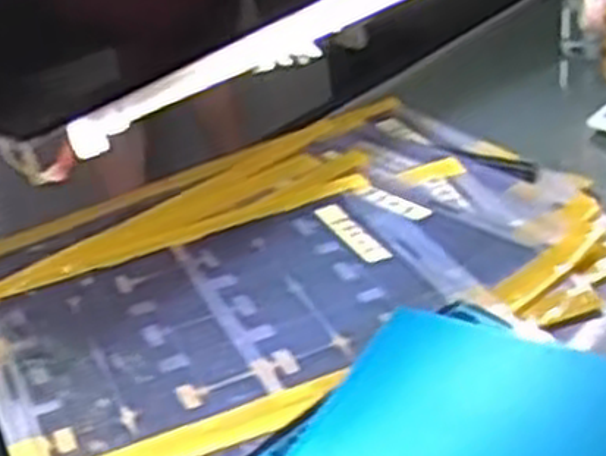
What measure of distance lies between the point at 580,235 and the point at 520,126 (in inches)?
16.35

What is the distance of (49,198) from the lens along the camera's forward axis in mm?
1843

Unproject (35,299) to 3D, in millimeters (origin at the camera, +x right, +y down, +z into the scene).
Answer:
(-223, 60, 931)

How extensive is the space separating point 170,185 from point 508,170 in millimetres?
327

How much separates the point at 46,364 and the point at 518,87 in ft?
2.210

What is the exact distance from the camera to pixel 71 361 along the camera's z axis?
85.5cm

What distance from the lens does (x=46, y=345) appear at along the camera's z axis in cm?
87.6

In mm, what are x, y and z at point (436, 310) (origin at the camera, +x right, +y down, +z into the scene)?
(105, 65, 855)

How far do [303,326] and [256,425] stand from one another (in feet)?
0.366

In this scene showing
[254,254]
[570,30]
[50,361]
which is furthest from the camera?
[570,30]

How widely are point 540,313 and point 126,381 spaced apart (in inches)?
12.48

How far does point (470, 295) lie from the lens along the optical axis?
855 millimetres

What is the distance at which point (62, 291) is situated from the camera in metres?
0.935

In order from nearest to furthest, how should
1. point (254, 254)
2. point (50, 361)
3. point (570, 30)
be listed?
point (50, 361) < point (254, 254) < point (570, 30)

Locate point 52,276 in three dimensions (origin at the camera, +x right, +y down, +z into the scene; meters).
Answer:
(-0.215, 0.042, 0.955)

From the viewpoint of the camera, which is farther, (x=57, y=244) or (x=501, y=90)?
(x=501, y=90)

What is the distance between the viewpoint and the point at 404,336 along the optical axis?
82.3 centimetres

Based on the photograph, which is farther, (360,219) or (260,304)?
(360,219)

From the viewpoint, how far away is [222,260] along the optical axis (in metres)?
0.951

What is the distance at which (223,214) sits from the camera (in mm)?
1012

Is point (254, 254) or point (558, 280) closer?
point (558, 280)

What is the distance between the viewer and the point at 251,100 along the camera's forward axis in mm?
2194

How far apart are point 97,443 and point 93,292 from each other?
188 mm
